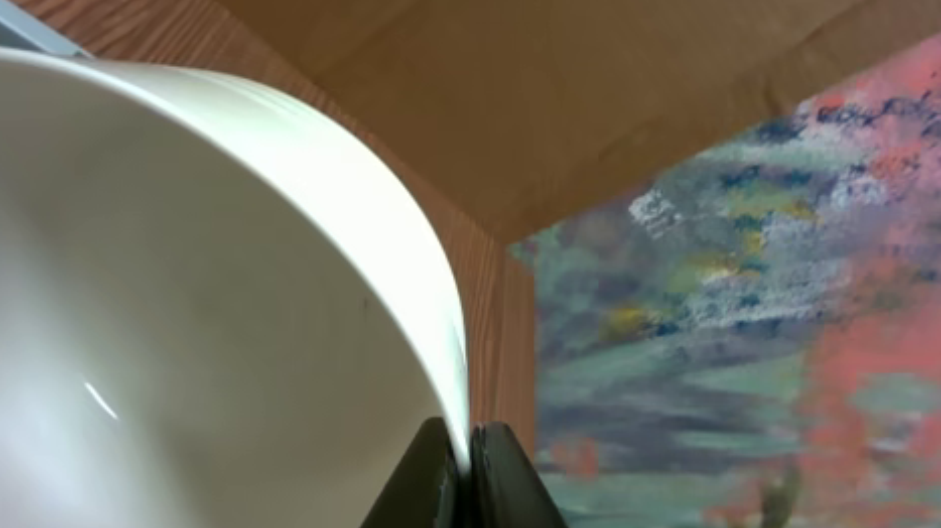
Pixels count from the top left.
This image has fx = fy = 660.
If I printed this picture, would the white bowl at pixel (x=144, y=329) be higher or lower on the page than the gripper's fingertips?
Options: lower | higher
higher
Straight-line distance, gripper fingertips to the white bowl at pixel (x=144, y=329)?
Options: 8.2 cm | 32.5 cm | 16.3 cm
8.2 cm
